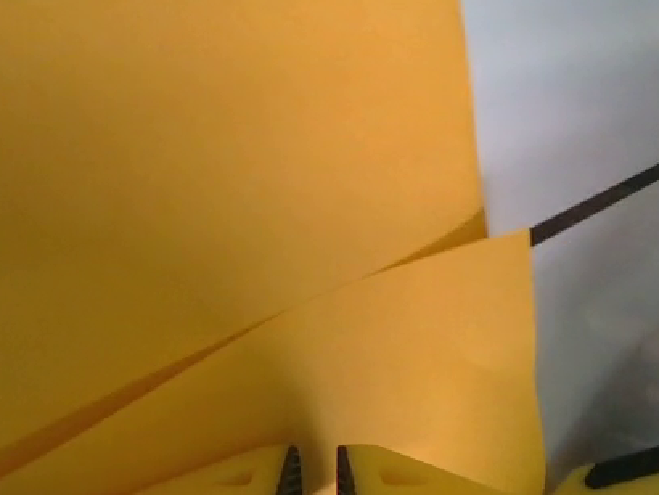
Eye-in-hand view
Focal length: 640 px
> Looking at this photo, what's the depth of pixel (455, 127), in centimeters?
Approximately 10.5 centimeters.
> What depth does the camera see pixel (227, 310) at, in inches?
Approximately 3.3 inches.
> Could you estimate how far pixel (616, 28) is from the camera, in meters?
Approximately 0.130 meters.
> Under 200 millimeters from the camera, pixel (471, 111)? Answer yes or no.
Yes.
